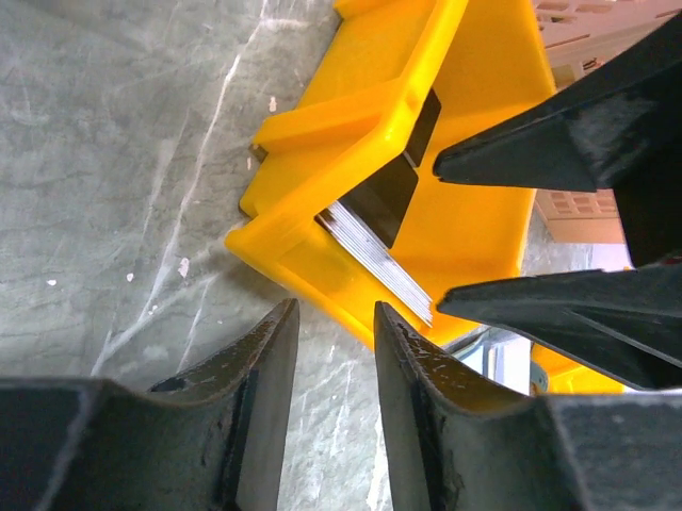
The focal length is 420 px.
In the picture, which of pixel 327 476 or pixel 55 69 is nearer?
pixel 55 69

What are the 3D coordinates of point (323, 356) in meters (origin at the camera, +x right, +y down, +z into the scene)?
(-0.009, 0.051, 0.217)

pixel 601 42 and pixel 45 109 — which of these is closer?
pixel 45 109

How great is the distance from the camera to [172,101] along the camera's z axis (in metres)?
0.152

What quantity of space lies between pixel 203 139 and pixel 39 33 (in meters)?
0.057

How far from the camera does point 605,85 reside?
0.130 meters

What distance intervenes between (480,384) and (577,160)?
118 millimetres

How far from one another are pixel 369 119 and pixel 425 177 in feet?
0.415

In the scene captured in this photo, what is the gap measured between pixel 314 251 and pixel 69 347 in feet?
0.278

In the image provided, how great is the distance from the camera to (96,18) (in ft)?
0.433

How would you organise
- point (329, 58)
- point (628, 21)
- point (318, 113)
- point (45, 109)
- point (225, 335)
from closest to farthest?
point (45, 109) < point (318, 113) < point (225, 335) < point (329, 58) < point (628, 21)

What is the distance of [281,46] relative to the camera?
0.618ft

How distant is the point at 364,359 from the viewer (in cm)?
24.3

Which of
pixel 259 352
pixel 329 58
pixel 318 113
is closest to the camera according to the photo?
pixel 259 352

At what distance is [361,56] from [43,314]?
14.7 centimetres

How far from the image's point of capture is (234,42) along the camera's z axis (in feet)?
0.559

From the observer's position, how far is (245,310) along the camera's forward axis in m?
0.180

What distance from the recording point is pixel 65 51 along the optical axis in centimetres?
12.6

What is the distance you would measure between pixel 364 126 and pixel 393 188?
0.102m

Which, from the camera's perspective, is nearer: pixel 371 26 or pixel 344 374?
pixel 371 26

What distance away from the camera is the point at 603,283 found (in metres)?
0.112

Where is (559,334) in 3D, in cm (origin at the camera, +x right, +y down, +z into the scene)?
(7.5, 2.6, 14.2)

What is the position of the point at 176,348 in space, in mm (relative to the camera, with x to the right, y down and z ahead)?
(-62, 34, 157)
